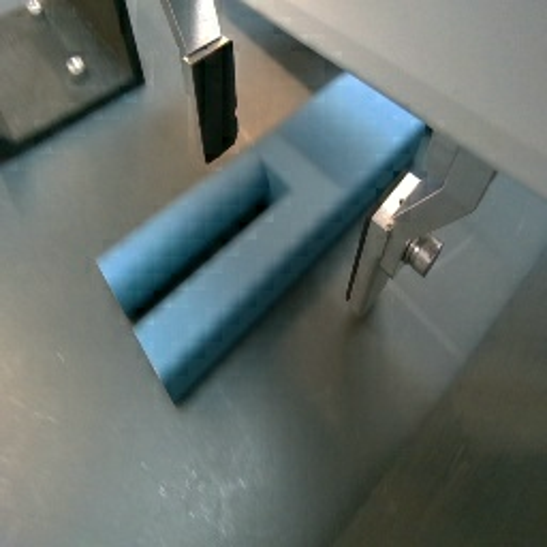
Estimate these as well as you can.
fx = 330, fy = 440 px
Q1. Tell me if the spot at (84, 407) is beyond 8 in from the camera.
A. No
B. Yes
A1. A

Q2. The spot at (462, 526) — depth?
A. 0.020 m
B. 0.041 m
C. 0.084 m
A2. C

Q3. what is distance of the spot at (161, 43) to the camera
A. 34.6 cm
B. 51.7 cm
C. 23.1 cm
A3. C

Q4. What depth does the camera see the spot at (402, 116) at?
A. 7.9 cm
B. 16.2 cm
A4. B

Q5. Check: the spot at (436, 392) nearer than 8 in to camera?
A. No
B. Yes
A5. B

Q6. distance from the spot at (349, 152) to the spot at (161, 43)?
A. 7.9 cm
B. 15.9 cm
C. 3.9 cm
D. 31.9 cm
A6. B

